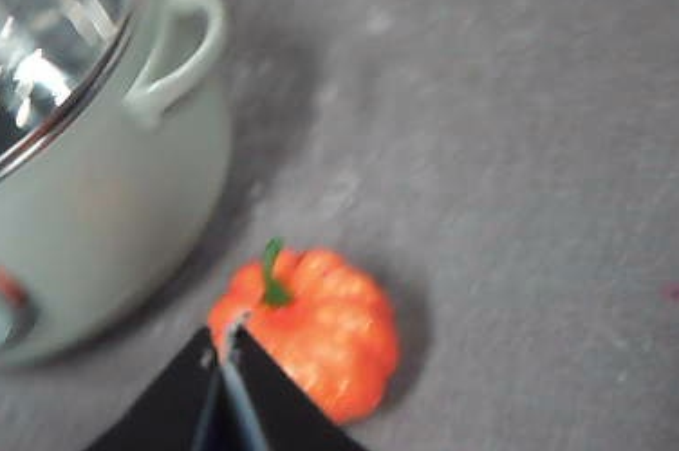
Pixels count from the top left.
Would a 0.096 m advance of the TCP along its approach vector fall short of the pumpkin at [320, 329]?
A. No B. Yes
B
Which way should I jog the tool to line it up with the pumpkin at [320, 329], left or right?
A. right B. left
A
